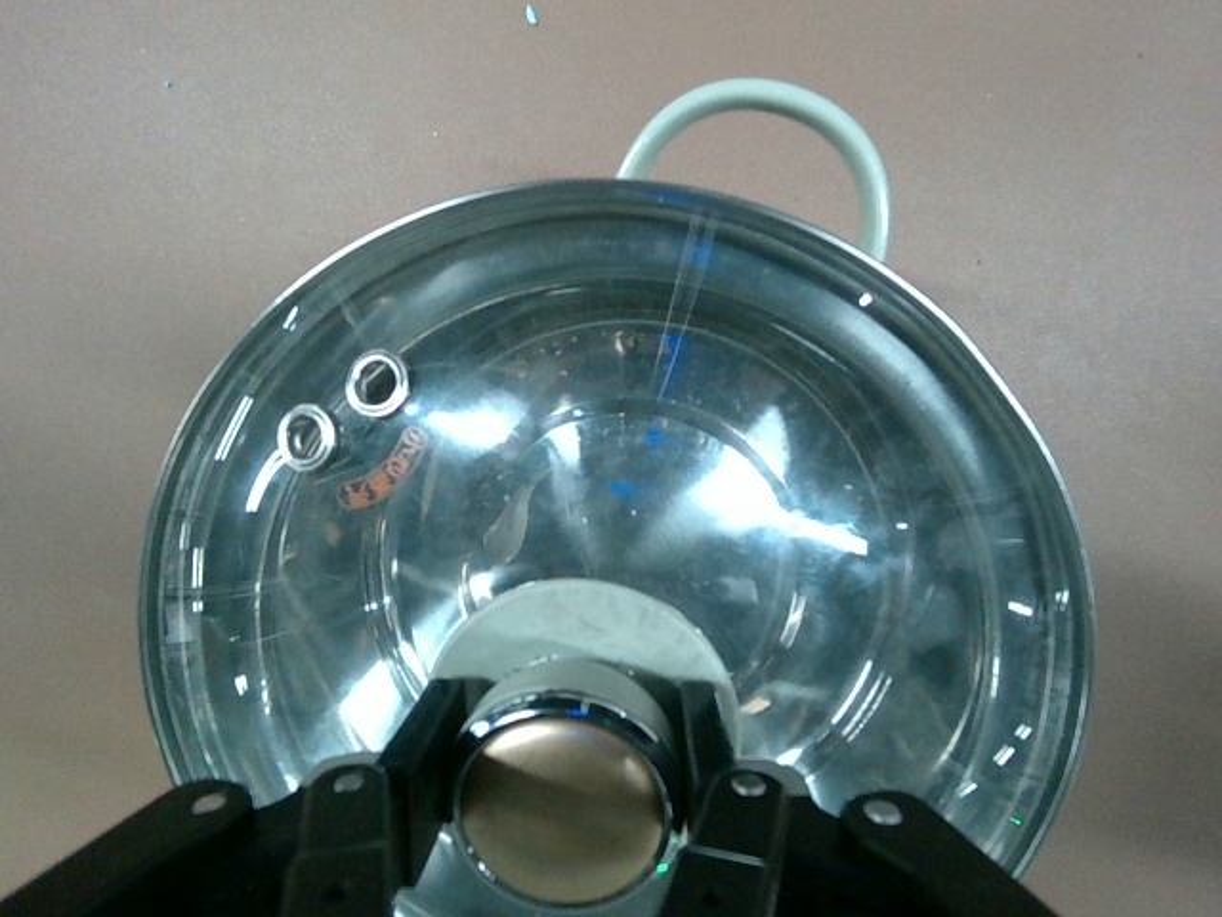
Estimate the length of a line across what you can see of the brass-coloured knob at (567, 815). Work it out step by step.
Physical span ≈ 3.6 cm
Endpoints: (475, 757), (650, 867)
Span in the image = √((650 - 475)² + (867 - 757)²) = 207 px
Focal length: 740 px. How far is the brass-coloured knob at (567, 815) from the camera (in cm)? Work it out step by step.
Depth = focal length · physical span / span in the image = 740 · 3.6 / 207 = 12.9 cm
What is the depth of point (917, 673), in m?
0.187
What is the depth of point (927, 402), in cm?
17.0
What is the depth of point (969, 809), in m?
0.190
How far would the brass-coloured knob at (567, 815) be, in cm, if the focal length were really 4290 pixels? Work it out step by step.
Depth = focal length · physical span / span in the image = 4290 · 3.6 / 207 = 74.6 cm
